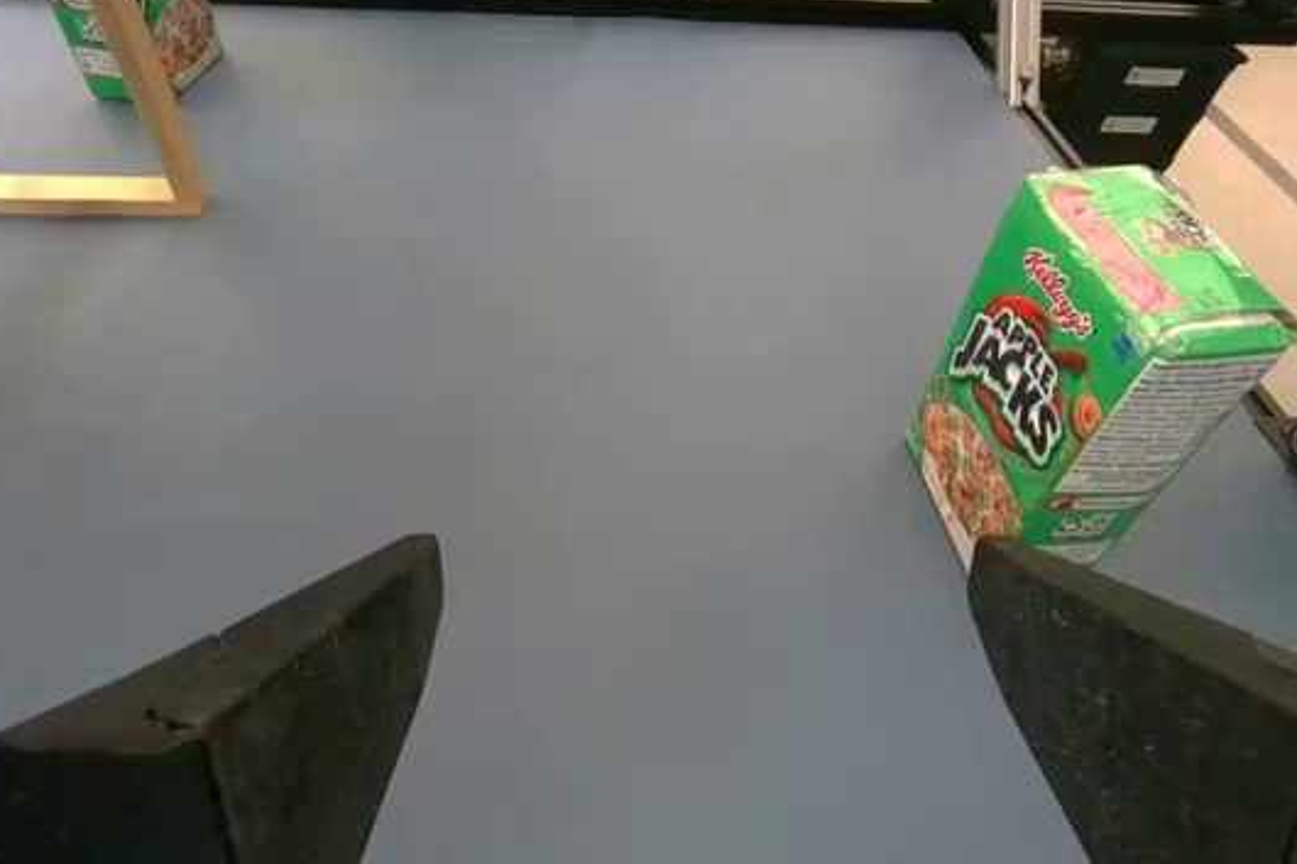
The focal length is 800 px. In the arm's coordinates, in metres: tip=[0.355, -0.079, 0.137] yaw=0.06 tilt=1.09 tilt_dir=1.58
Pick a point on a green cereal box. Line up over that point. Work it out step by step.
Green cereal box: at (1085, 351)
Going straight down, the gripper lands at: (631, 861)
Offset right in the picture ≈ 0.112 m
Offset up in the picture ≈ 0.096 m
Picture right, in the arm's axes = (cos(yaw), sin(yaw)) = (cos(0.06), sin(0.06)) = (0.998, 0.060)
Picture up, in the arm's axes = (-sin(yaw), cos(yaw)) = (-0.060, 0.998)
Move = offset right × picture right + offset up × picture up = 0.112 × (0.998, 0.060) + 0.096 × (-0.060, 0.998) = (0.106, 0.103) m
New position = tip + move = (0.355, -0.079) + (0.106, 0.103) = (0.461, 0.024) m
Distance to move = √(0.106² + 0.103²) = 0.148 m
Lined up before the move (within 0.02 m)? 0.148 ≥ 0.02, so no
